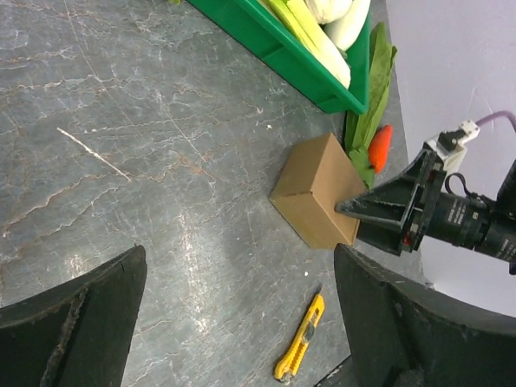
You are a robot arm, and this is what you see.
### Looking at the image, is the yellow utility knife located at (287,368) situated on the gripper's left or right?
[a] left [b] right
b

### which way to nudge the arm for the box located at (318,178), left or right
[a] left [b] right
b

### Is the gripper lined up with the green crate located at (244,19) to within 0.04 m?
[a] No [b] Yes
b

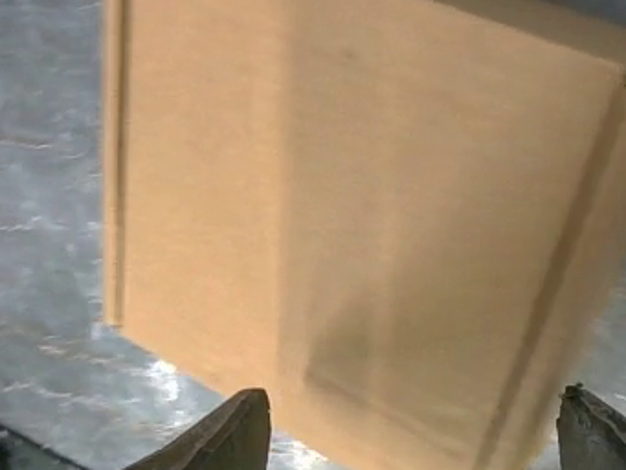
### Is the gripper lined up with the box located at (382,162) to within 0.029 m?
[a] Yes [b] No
b

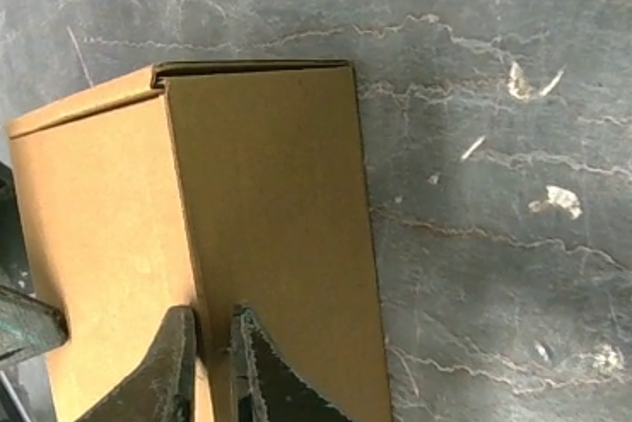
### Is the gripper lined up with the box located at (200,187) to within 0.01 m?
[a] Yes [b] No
b

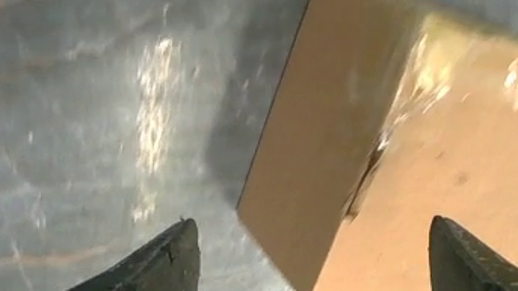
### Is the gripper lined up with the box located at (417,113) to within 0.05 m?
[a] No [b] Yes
b

